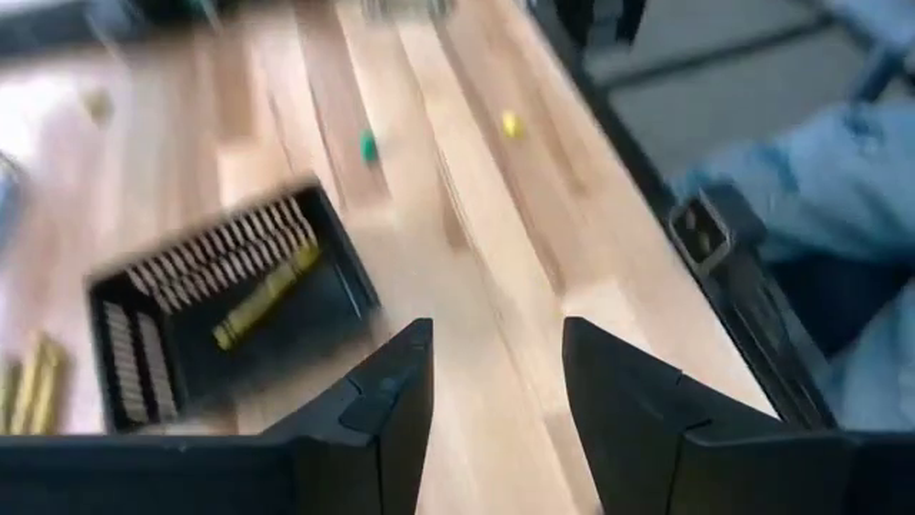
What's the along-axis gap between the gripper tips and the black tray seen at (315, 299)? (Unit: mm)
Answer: Around 199 mm.
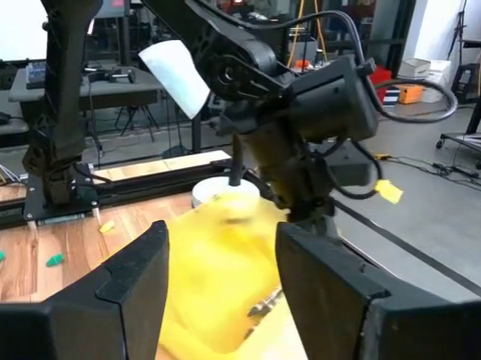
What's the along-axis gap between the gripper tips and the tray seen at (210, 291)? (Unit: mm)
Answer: Around 246 mm.
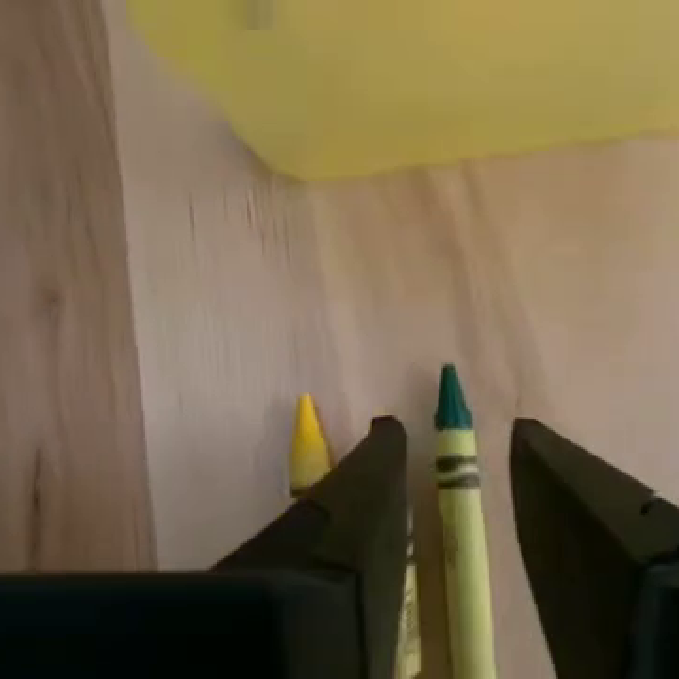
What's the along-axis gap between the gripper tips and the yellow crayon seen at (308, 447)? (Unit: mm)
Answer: Around 14 mm.
